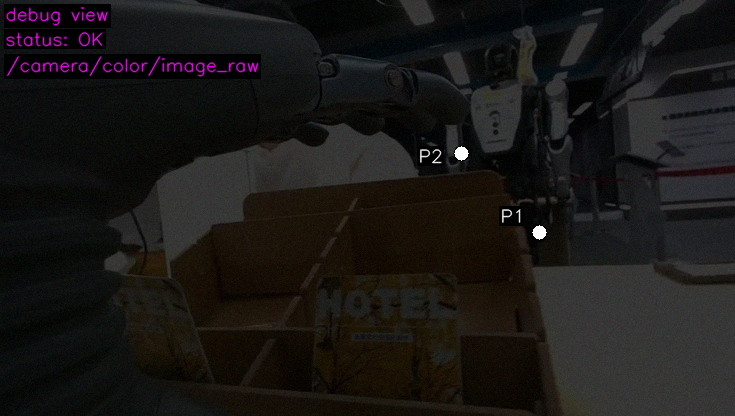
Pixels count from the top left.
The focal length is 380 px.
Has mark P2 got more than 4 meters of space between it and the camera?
No.
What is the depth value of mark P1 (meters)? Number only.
1.8
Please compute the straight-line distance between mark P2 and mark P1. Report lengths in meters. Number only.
0.5
